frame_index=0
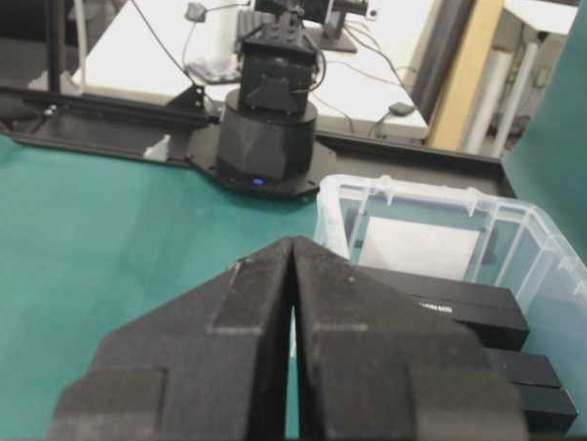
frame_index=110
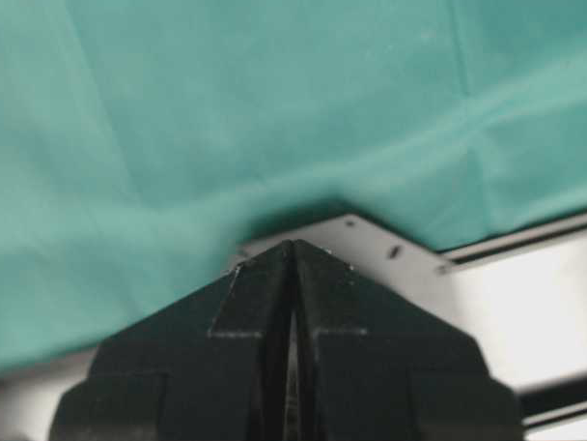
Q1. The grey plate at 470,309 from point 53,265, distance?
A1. 309 mm

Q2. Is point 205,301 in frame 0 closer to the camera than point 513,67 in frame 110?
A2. Yes

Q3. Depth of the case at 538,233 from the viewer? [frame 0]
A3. 487 mm

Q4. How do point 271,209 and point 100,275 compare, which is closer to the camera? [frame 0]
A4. Point 100,275

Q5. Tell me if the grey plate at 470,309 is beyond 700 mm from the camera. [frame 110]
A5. No

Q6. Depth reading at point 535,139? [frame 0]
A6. 850 mm

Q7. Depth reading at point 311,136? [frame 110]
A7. 432 mm

